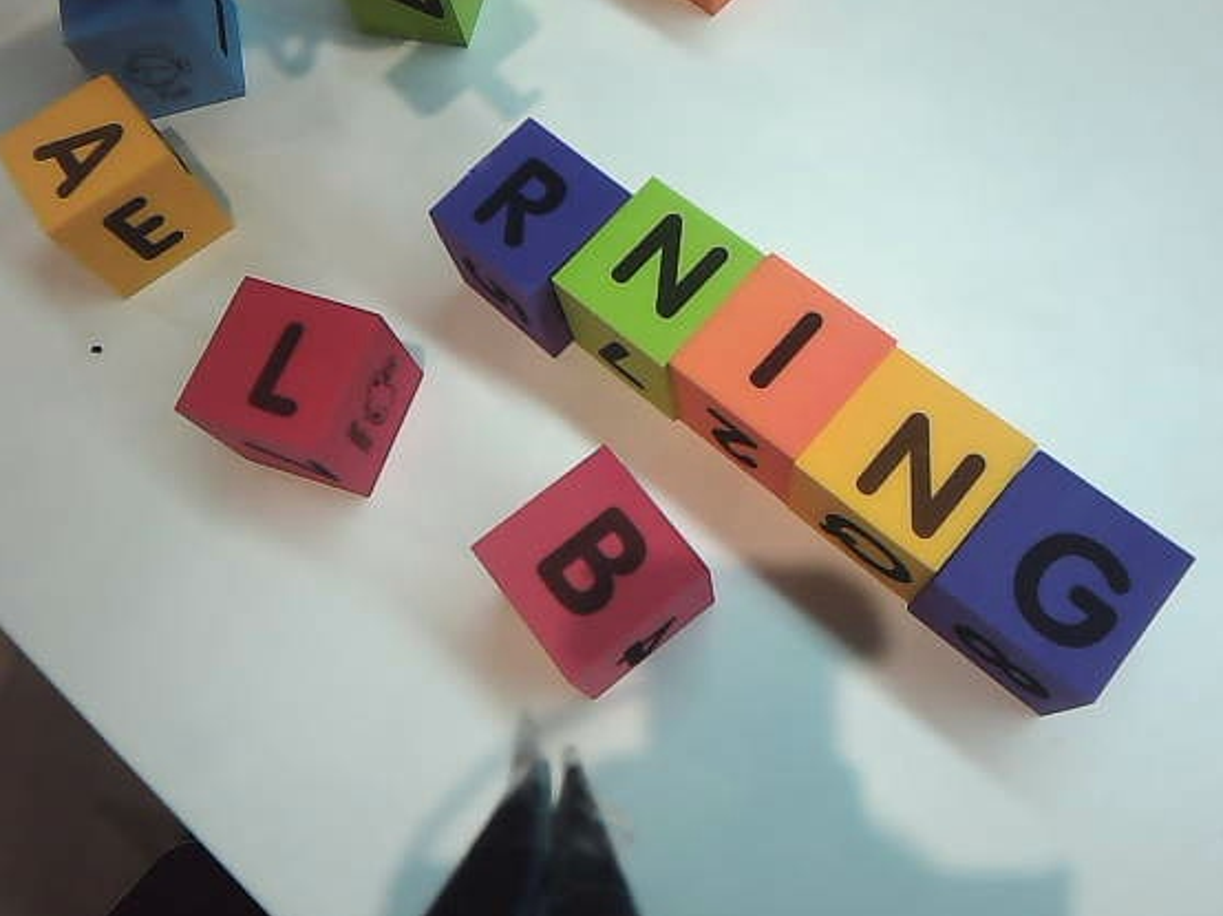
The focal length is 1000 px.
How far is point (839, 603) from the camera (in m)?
0.330
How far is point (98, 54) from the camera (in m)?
0.391
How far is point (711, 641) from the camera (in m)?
0.329
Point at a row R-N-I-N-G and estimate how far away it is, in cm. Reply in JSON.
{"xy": [811, 413], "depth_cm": 30.2}
